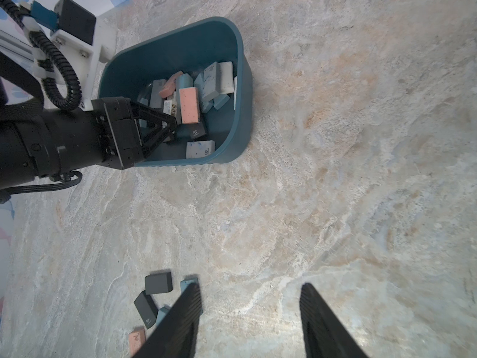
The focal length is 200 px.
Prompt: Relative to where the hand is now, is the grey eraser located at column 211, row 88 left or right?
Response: I'm going with left.

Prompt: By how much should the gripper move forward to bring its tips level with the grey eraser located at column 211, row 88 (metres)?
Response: Roughly 0.224 metres ahead of the tips.

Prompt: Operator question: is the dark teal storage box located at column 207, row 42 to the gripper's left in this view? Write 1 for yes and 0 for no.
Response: 1

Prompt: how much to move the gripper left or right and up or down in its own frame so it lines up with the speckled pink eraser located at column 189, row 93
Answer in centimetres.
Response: Shift 8.8 centimetres left and 6.0 centimetres up.

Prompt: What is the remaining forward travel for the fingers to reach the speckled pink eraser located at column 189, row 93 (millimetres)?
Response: 234 millimetres along the approach axis.

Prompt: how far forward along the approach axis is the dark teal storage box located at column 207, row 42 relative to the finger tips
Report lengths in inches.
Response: Looks like 10.0 inches.

